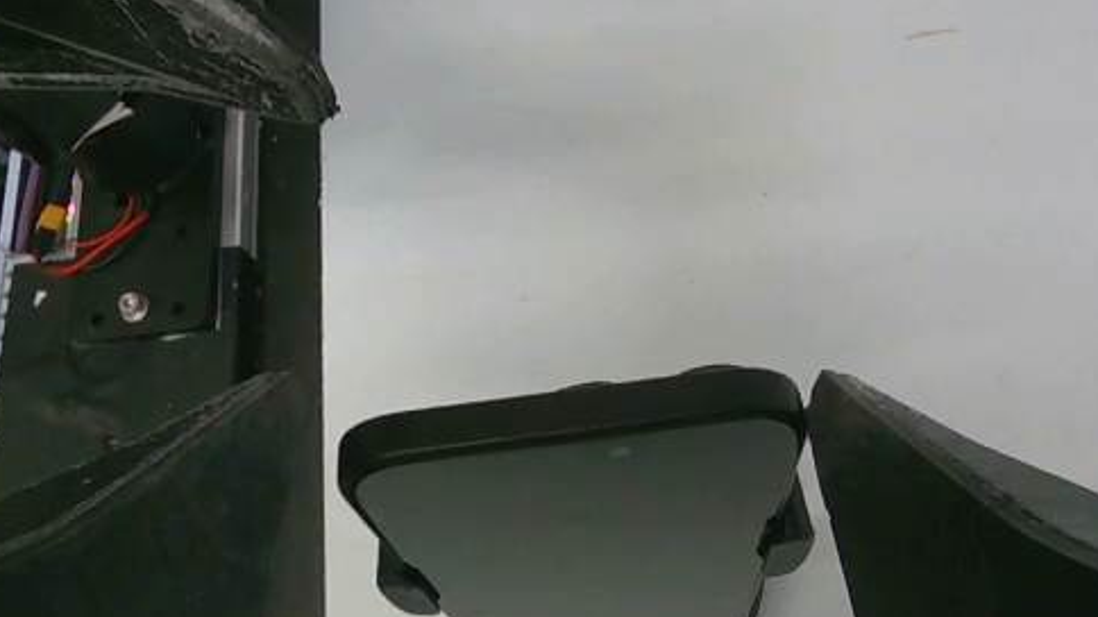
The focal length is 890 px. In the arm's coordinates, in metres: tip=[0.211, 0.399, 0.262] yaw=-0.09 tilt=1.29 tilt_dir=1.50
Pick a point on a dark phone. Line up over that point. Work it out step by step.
Dark phone: pixel (584, 522)
Where the gripper would land: (600, 557)
Gap right in the image ~ 0.004 m
Gap up in the image ~ -0.019 m, ignoring height (the point only appears above the landing spot because of the viewpoint)
Image right, in the arm's axes = (cos(yaw), sin(yaw)) = (cos(-0.09), sin(-0.09)) = (0.996, -0.090)
Image up, in the arm's axes = (-sin(yaw), cos(yaw)) = (0.090, 0.996)
Move = gap right * image right + gap up * image up = 0.004 * (0.996, -0.090) + (-0.019) * (0.090, 0.996) = (0.002, -0.019) m
New position = tip + move = (0.211, 0.399) + (0.002, -0.019) = (0.213, 0.380) m
Length of the move = sqrt(0.002**2 + (-0.019)**2) = 0.019 m
Lined up before moving (within 0.02 m)? 0.019 < 0.02, so yes
